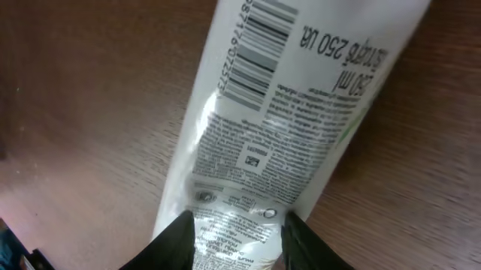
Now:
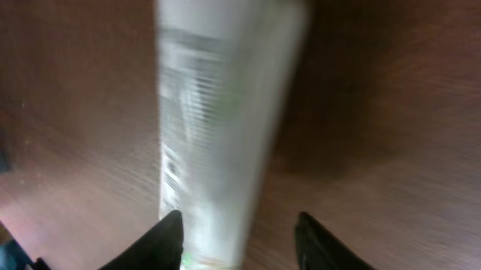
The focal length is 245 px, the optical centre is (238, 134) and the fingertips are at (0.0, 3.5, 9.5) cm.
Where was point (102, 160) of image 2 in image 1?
[103, 151]
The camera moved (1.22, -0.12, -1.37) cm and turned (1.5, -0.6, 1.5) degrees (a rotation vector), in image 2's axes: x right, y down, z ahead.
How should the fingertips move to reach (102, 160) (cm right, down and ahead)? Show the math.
Match in image 1: (103, 151)
Lens distortion: small
With the camera's turn undone = (103, 151) rotated by (-1.5, 0.6, -1.5) degrees = (107, 161)
Shift in x = 107 - 102 = 5 px, too small to triangulate
Estimated depth: about 22.6 cm
Right of the camera = (x - centre x) * depth / focal length = (102 - 238) * 22.6 / 245 = -12.5 cm
Down from the camera = (y - centre y) * depth / focal length = (160 - 134) * 22.6 / 245 = 2.4 cm
From the fingertips = (right, down, depth) - fingertips = (-12.5, 2.4, 22.6) - (0.0, 3.5, 9.5) = (-12.5, -1.1, 13.1) cm
Is that point where the fingertips would close? no
